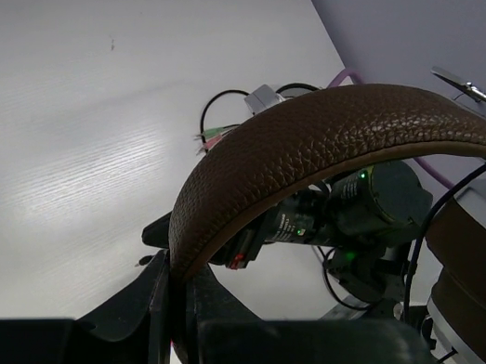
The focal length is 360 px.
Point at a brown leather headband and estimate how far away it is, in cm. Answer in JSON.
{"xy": [327, 133], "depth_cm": 8.9}
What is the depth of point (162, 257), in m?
0.134
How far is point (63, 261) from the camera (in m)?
0.436
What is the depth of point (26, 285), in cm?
41.4
